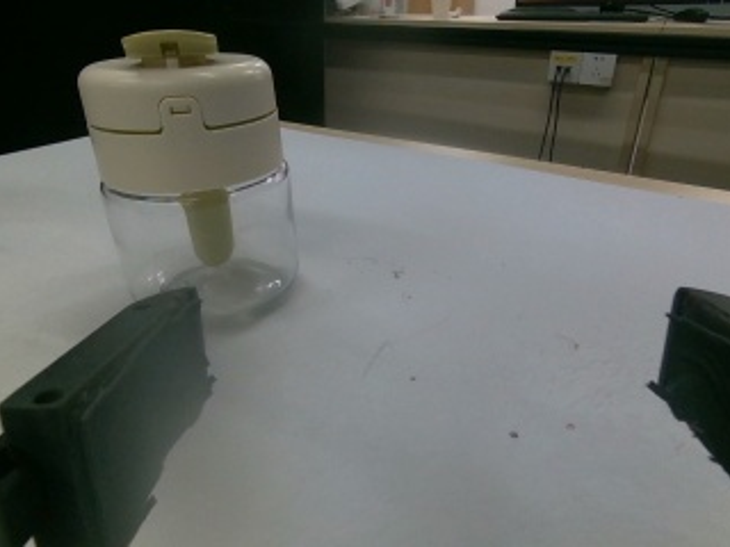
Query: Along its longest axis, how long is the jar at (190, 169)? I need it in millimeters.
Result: 124
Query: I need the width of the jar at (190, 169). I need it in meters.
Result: 0.079
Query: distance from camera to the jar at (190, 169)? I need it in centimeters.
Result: 19.9
